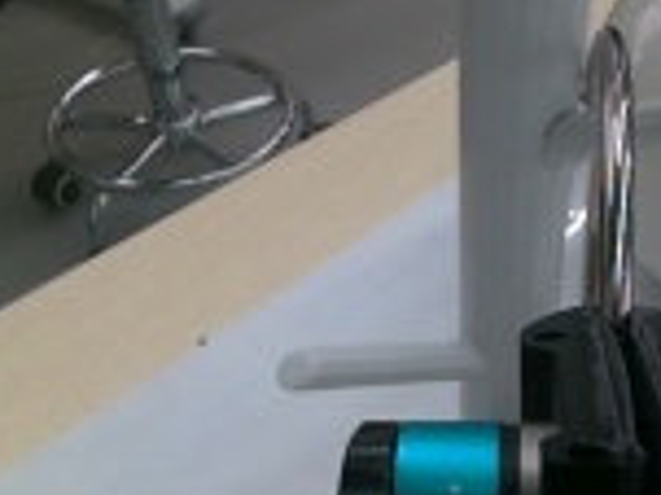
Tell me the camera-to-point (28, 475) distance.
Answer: 28.1 centimetres
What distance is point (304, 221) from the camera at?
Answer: 37.9 centimetres
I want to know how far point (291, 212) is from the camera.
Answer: 38.4 centimetres
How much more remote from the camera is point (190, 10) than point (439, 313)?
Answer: 148.1 centimetres
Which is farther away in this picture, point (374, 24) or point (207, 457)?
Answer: Point (374, 24)
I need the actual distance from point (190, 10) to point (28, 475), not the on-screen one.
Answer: 159.2 centimetres
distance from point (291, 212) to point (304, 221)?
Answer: 0.8 centimetres
